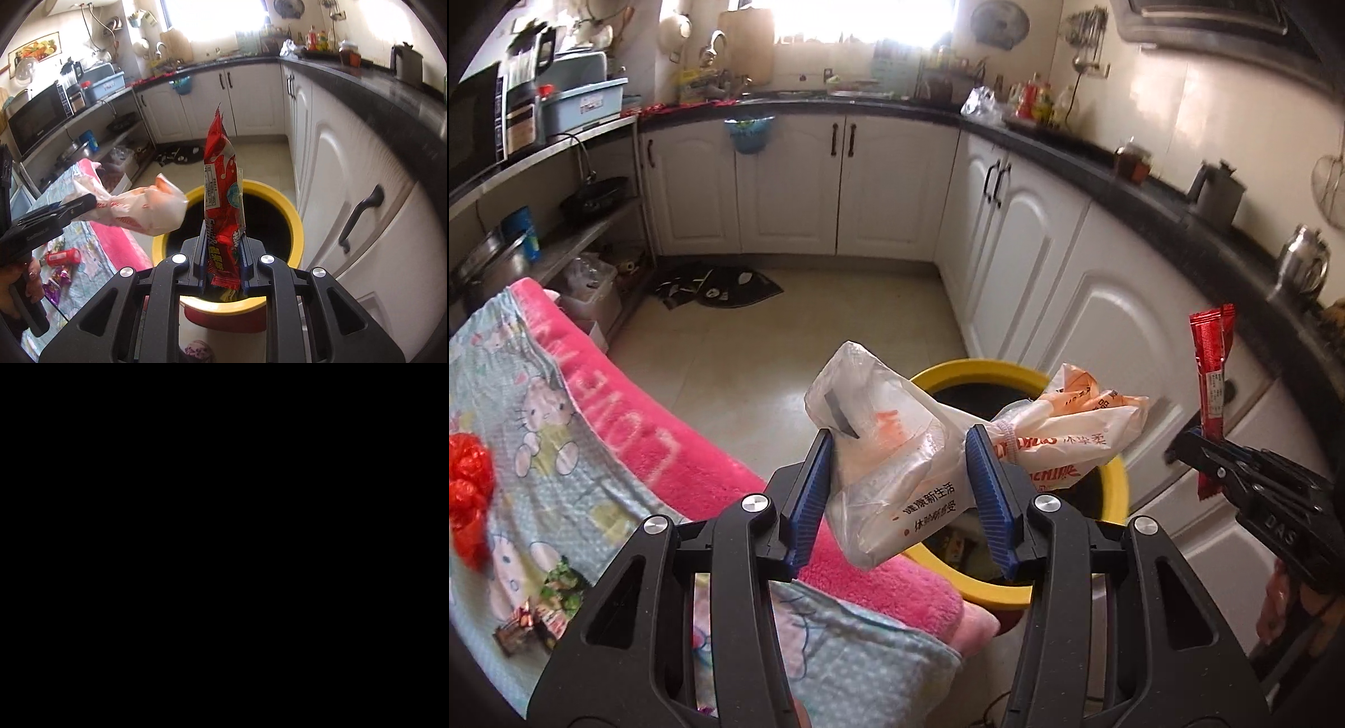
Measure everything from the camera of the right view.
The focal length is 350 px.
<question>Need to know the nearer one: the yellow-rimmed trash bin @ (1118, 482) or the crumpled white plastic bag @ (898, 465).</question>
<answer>crumpled white plastic bag</answer>
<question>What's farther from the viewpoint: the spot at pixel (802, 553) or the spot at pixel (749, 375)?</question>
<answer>spot at pixel (749, 375)</answer>
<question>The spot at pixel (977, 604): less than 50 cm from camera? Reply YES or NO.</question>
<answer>YES</answer>
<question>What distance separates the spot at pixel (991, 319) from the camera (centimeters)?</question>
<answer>86.3</answer>
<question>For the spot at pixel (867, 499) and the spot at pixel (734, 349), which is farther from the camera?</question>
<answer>spot at pixel (734, 349)</answer>
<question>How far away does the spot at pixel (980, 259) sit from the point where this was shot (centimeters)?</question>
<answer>95.0</answer>
